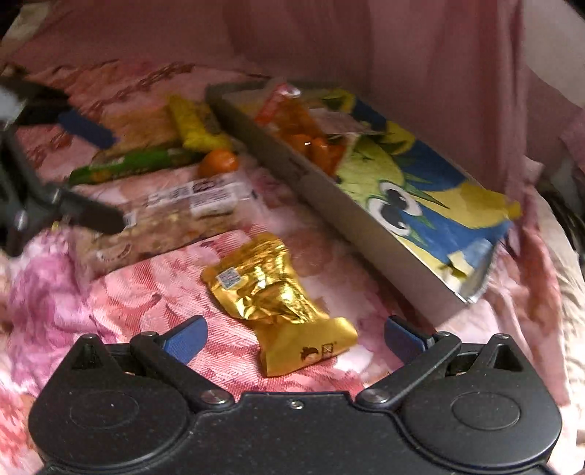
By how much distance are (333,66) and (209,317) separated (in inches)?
18.77

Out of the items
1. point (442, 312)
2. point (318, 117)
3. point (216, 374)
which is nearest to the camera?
point (216, 374)

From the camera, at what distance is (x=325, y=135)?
243 mm

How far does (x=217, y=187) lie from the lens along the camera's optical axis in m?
0.193

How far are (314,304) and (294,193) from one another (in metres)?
0.105

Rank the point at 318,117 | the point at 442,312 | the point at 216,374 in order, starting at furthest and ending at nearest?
the point at 318,117 → the point at 442,312 → the point at 216,374

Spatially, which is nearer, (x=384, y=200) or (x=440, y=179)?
(x=384, y=200)

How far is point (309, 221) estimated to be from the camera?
0.229 meters

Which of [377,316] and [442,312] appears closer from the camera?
[442,312]

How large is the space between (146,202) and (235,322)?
105mm

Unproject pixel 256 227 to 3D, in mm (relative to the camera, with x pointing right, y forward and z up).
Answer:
(-31, 212, 19)

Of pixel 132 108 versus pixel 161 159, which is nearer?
pixel 161 159

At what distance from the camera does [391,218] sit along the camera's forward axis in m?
0.250

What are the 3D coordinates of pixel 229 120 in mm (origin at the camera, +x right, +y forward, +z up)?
(-72, 265, 141)

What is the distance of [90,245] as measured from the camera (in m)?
0.145

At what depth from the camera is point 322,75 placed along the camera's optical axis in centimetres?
43.2

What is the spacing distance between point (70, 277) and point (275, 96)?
0.224 meters

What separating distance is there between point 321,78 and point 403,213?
1.107 ft

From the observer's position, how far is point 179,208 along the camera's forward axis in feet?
0.570

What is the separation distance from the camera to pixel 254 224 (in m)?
0.212

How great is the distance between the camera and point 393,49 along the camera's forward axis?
0.338 meters

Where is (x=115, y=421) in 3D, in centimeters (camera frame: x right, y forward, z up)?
(-3.8, 4.0, -3.6)

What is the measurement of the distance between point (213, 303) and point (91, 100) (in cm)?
34.7
